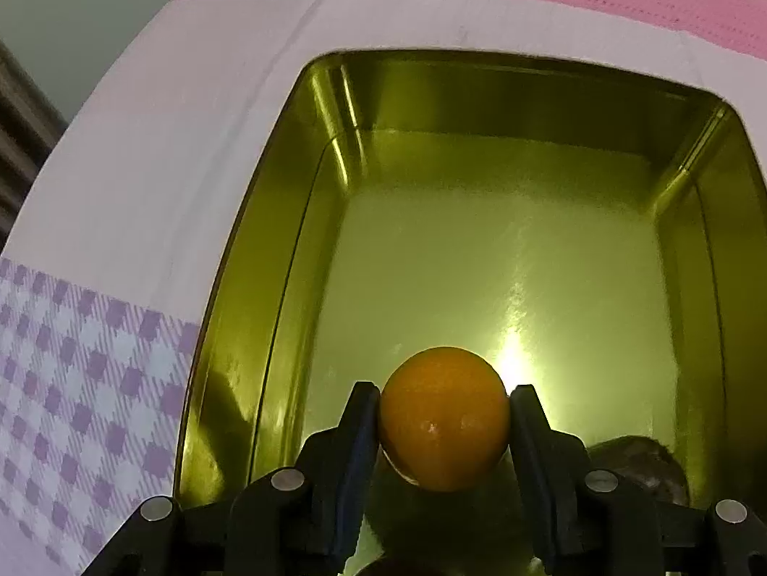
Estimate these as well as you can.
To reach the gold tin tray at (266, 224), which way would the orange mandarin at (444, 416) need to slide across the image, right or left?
Left.
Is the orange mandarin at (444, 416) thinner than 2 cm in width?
No.
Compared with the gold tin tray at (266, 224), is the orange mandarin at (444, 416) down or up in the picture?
Down.
